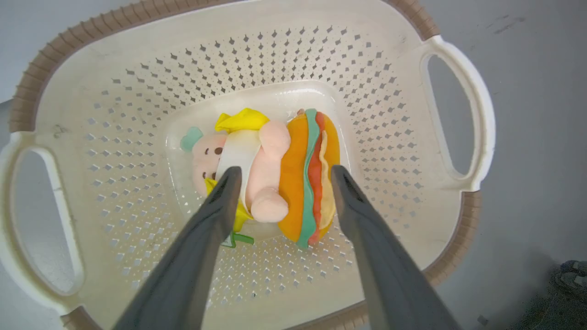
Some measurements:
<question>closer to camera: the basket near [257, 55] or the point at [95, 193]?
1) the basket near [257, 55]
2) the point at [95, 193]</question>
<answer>2</answer>
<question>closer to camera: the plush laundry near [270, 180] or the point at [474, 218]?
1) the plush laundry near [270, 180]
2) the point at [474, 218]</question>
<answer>2</answer>
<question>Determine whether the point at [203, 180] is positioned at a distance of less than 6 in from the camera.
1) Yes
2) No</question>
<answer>2</answer>
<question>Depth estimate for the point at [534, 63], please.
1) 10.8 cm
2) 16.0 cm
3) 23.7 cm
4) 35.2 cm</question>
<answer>4</answer>
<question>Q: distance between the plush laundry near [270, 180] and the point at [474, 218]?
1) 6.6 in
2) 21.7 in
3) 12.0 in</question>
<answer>1</answer>
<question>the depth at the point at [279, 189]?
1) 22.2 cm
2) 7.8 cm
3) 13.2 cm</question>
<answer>1</answer>
